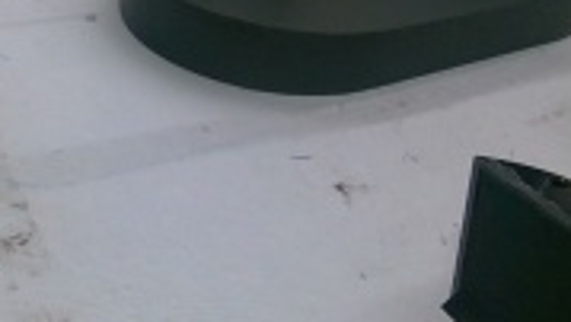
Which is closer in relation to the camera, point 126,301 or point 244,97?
point 126,301

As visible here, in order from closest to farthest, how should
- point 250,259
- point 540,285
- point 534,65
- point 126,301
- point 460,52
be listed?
point 540,285 < point 126,301 < point 250,259 < point 460,52 < point 534,65

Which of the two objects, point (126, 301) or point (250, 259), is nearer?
point (126, 301)

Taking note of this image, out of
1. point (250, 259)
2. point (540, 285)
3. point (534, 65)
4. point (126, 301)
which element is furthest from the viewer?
point (534, 65)

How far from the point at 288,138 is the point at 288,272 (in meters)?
0.075

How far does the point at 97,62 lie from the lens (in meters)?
0.298

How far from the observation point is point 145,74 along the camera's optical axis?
0.977 feet

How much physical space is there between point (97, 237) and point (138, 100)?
8.4 cm

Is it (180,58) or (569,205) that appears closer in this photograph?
(569,205)

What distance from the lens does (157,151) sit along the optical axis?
25.5cm

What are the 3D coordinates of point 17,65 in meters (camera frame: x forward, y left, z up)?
(0.284, 0.114, 0.041)

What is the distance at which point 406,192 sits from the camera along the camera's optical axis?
0.267 m

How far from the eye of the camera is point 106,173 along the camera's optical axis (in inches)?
9.38

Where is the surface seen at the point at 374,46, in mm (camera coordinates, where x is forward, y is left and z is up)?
(310, -36, 49)

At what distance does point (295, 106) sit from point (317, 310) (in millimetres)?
114

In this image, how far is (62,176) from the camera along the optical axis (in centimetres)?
23.2

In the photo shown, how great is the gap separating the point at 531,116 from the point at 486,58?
0.164ft

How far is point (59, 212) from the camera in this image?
0.712ft

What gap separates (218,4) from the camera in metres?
0.368

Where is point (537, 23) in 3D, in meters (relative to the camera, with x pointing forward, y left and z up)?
(0.387, -0.126, 0.070)

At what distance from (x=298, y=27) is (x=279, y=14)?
0.015 meters

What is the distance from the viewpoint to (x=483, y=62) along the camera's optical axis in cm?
37.1

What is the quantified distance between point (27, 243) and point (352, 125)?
0.484 ft
